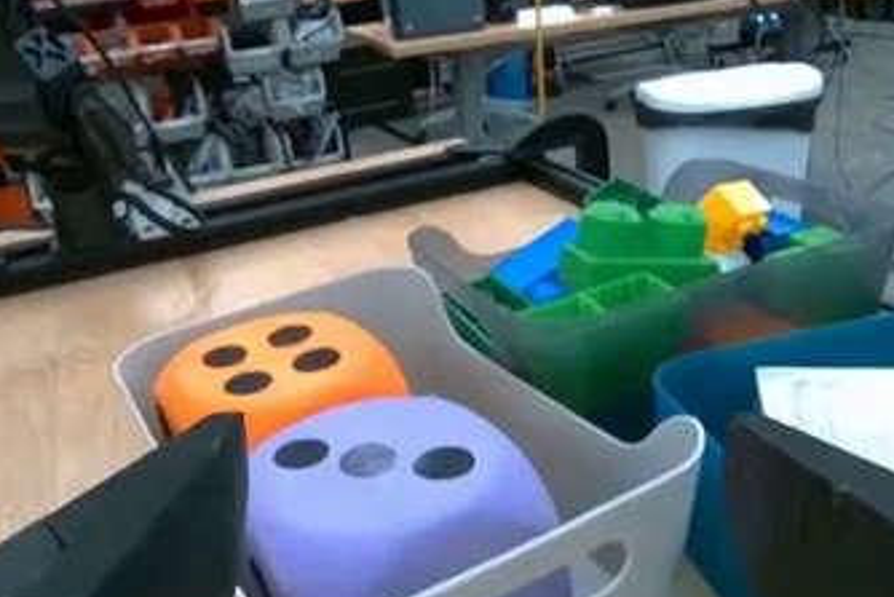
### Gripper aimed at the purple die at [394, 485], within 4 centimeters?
no

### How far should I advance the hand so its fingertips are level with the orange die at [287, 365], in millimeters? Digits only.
185

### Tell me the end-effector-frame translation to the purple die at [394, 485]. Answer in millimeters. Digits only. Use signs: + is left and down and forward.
(15, 74, 107)

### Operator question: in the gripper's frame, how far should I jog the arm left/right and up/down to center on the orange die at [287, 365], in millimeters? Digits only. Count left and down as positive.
(55, 74)

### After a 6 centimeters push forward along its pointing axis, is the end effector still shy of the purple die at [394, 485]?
yes

